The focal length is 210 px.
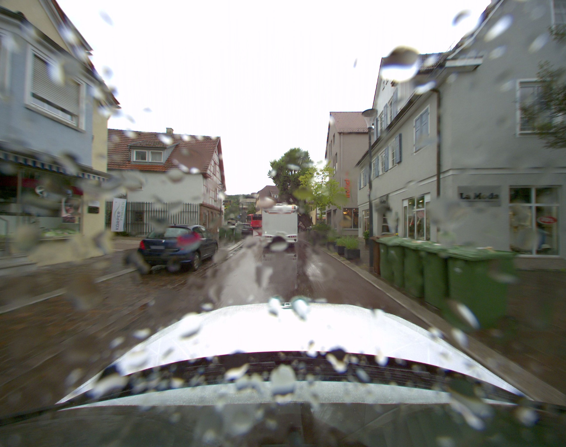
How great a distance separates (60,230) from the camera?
23.5ft

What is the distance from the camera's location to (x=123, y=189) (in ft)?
58.9

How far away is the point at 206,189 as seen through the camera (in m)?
20.4

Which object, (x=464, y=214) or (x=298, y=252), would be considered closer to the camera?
(x=464, y=214)

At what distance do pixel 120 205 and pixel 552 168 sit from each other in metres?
21.7

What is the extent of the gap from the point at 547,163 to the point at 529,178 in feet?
1.93

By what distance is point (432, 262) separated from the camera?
3662mm

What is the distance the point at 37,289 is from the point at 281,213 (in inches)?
395

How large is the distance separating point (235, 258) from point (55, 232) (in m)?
5.88

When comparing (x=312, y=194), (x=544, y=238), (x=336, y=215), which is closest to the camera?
(x=544, y=238)

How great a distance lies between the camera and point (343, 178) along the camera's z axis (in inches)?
930

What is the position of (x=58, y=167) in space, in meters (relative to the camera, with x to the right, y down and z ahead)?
(-7.02, -1.66, 6.52)

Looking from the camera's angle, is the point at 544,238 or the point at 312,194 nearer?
the point at 544,238

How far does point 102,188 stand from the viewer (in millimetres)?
8565

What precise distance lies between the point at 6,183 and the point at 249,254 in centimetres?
779

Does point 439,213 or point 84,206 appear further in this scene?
point 84,206

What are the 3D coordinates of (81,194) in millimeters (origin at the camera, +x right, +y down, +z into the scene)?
(-7454, -994, 7688)

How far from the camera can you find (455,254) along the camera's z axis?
3.08 m

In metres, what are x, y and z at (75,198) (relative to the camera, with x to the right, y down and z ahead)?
(-7.39, -0.81, 7.39)

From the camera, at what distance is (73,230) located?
7.54m

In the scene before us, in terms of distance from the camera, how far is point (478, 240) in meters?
6.64

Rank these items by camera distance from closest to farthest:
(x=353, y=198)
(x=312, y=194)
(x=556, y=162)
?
(x=556, y=162), (x=312, y=194), (x=353, y=198)

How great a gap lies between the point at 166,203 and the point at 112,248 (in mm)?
8925
